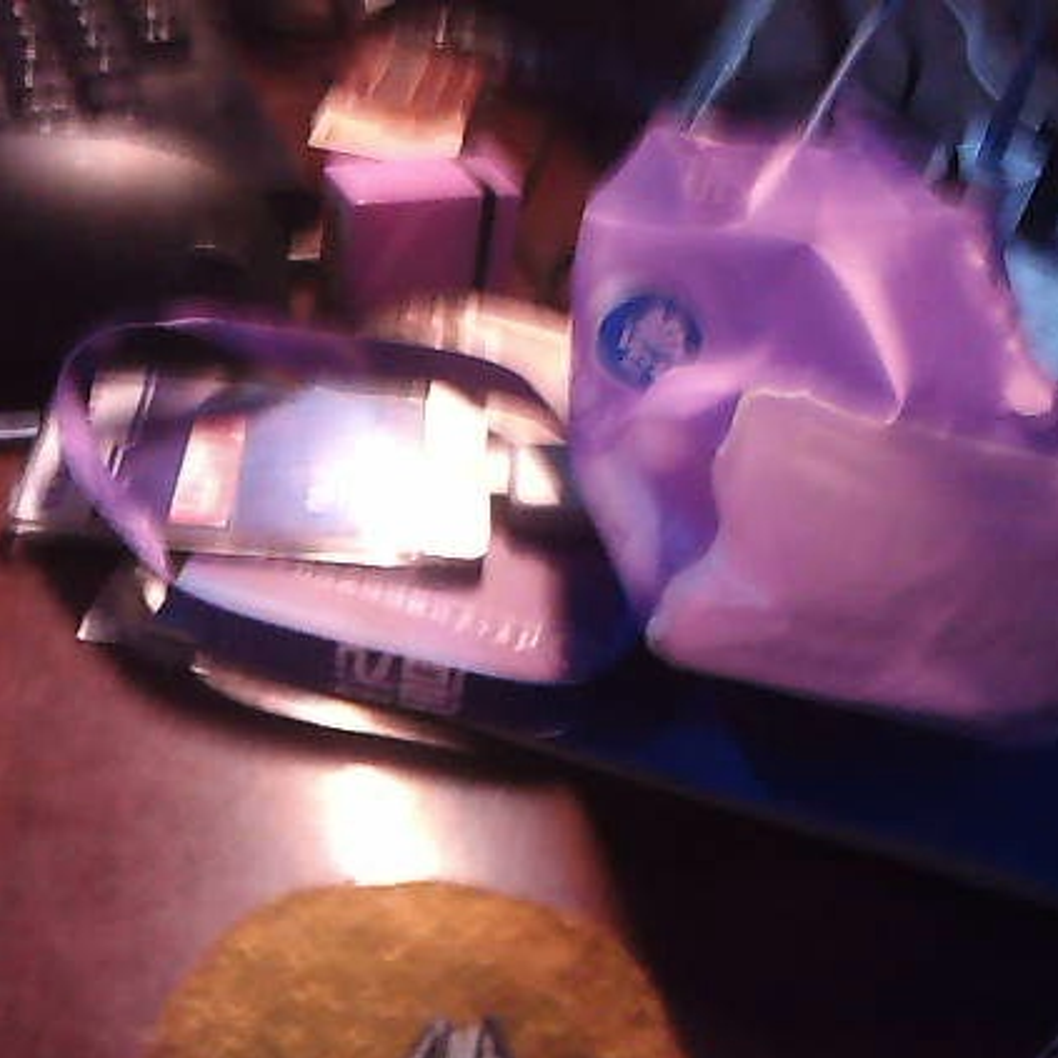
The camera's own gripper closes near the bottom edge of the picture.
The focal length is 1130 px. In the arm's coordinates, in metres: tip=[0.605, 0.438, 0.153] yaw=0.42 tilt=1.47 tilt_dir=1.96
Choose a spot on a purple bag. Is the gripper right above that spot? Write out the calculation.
Purple bag: at (879, 476)
Where the gripper would land: below the picture
Gap right in the picture ~ 0.060 m
Gap up in the picture ~ 0.109 m
Picture right, in the arm's axes = (cos(yaw), sin(yaw)) = (cos(0.42), sin(0.42)) = (0.913, 0.408)
Picture up, in the arm's axes = (-sin(yaw), cos(yaw)) = (-0.408, 0.913)
Move = gap right * picture right + gap up * picture up = 0.060 * (0.913, 0.408) + 0.109 * (-0.408, 0.913) = (0.010, 0.124) m
Goal = tip + move = (0.605, 0.438) + (0.010, 0.124) = (0.615, 0.562) m
Distance to move = sqrt(0.010**2 + 0.124**2) = 0.124 m
Lined up (within 0.02 m)? 0.124 >= 0.02, so no
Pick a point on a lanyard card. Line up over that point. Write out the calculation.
Lanyard card: at (316, 476)
Where the gripper would land: below the picture
Gap right in the picture ~ -0.040 m
Gap up in the picture ~ 0.179 m
Picture right, in the arm's axes = (cos(yaw), sin(yaw)) = (cos(0.42), sin(0.42)) = (0.913, 0.408)
Picture up, in the arm's axes = (-sin(yaw), cos(yaw)) = (-0.408, 0.913)
Move = gap right * picture right + gap up * picture up = -0.040 * (0.913, 0.408) + 0.179 * (-0.408, 0.913) = (-0.110, 0.147) m
Goal = tip + move = (0.605, 0.438) + (-0.110, 0.147) = (0.495, 0.585) m
Distance to move = sqrt((-0.110)**2 + 0.147**2) = 0.184 m
Lined up before moving (within 0.02 m)? 0.184 >= 0.02, so no
